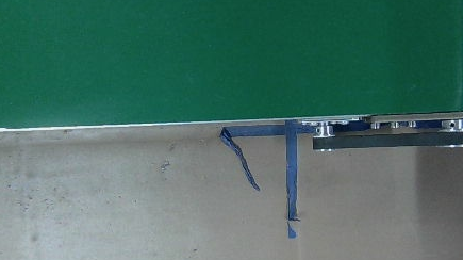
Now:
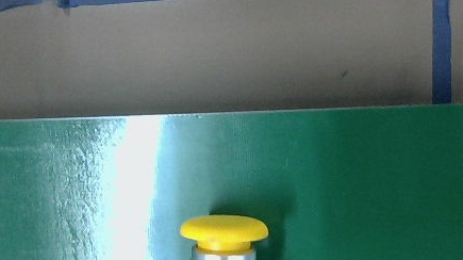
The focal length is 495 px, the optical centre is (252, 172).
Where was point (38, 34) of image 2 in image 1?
out of view
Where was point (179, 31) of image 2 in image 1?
out of view
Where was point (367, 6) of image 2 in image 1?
out of view
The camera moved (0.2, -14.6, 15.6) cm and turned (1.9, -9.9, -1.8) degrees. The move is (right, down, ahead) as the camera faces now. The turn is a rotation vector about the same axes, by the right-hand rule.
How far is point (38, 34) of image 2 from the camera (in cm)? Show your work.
In image 1: out of view, so can't triangulate
Depth by eye ≈ 33.0 cm
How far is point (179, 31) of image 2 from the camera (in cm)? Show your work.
In image 1: out of view, so can't triangulate
Depth by eye ≈ 31.2 cm
